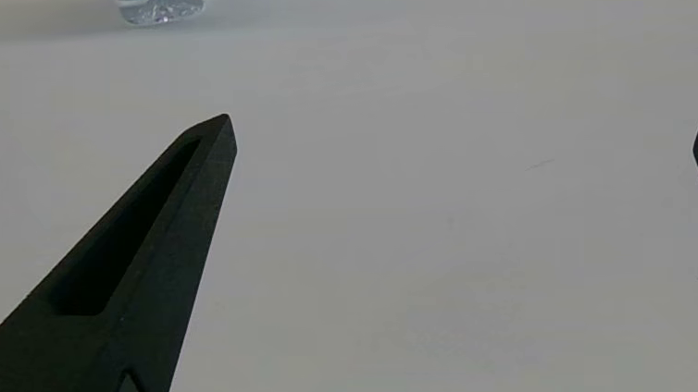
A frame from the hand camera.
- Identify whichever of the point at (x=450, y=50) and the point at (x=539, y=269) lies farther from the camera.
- The point at (x=450, y=50).
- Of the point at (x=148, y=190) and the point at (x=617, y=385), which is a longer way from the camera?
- The point at (x=617, y=385).
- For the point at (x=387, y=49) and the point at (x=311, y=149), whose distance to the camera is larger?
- The point at (x=387, y=49).
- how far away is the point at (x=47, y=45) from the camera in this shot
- 0.395 m.
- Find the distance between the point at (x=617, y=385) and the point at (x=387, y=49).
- 0.224 m.
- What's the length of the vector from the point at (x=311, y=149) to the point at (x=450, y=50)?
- 0.107 m.
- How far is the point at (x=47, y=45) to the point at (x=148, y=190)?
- 0.346 m.
